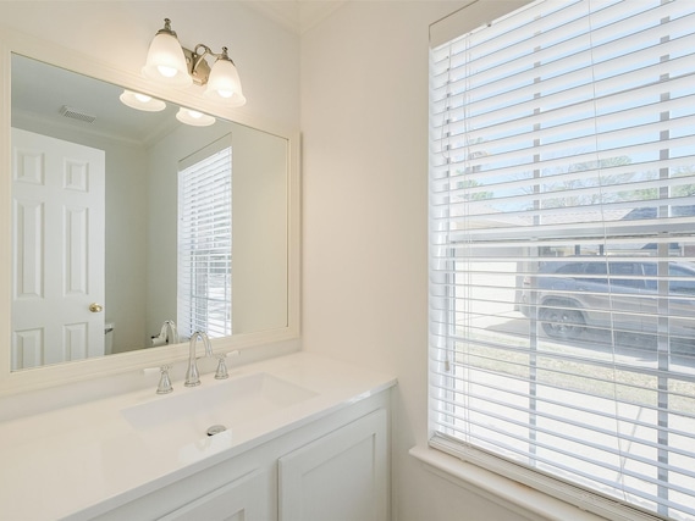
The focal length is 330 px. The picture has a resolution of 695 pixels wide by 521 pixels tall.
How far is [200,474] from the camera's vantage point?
30.0 inches

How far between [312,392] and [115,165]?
1.06 m

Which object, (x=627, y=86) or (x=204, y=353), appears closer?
(x=627, y=86)

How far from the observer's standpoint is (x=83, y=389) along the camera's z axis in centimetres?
103

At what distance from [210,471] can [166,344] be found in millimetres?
594

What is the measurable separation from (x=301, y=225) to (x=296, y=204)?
107 mm

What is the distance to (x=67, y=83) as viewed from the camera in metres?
1.01

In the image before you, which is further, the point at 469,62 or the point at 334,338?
the point at 334,338

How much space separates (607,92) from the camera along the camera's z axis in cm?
90

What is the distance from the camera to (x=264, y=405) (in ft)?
4.21

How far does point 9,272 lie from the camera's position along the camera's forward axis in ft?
2.91

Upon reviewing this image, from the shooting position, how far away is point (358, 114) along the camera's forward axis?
4.72 feet

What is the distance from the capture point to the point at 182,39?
1.26 m

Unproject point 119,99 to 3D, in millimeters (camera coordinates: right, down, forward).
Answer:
(-788, -555, 1112)

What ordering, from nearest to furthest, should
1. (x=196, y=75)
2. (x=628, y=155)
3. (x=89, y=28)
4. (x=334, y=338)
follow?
(x=628, y=155) → (x=89, y=28) → (x=196, y=75) → (x=334, y=338)

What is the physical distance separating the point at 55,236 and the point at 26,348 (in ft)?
1.11

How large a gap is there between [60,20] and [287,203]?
0.99m

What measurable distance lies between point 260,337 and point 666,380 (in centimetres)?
134

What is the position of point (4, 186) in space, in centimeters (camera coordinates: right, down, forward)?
(-95, -21, 88)

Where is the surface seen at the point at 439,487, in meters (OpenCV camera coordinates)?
(0.32, 0.79, 1.18)

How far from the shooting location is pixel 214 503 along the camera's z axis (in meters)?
0.77

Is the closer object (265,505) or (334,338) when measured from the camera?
(265,505)

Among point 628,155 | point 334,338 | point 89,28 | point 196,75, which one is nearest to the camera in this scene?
point 628,155
